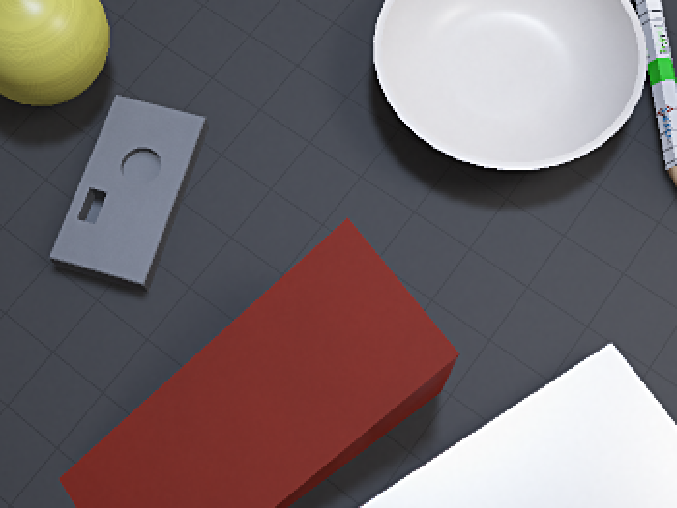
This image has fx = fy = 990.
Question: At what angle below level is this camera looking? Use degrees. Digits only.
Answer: 71

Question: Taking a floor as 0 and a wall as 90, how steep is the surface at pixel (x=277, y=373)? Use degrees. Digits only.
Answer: 24

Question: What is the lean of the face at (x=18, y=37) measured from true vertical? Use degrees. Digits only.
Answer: 56

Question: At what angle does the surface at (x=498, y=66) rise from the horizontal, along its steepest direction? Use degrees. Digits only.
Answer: 0

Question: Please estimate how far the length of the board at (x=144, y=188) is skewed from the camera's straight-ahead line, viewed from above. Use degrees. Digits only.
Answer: 15

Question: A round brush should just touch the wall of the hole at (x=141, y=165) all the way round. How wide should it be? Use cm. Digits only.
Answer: 1.6

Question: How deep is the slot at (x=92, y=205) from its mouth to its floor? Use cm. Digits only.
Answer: 0.9

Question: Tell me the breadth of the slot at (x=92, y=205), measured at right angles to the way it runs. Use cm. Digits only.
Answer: 0.8

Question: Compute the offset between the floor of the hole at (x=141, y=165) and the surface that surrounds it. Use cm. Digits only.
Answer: 0.4

